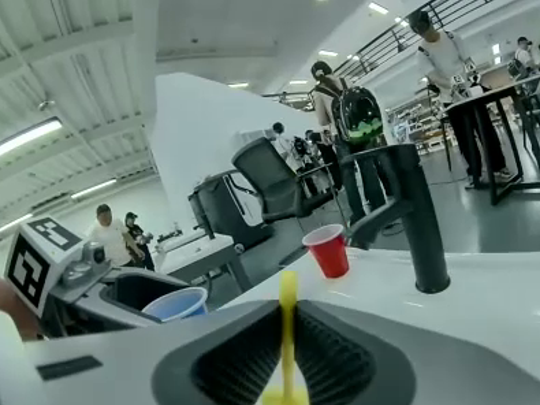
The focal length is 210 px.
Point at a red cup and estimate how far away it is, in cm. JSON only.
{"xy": [324, 242], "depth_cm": 32.7}
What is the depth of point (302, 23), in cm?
579.0
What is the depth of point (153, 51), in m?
1.572
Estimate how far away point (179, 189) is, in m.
2.872
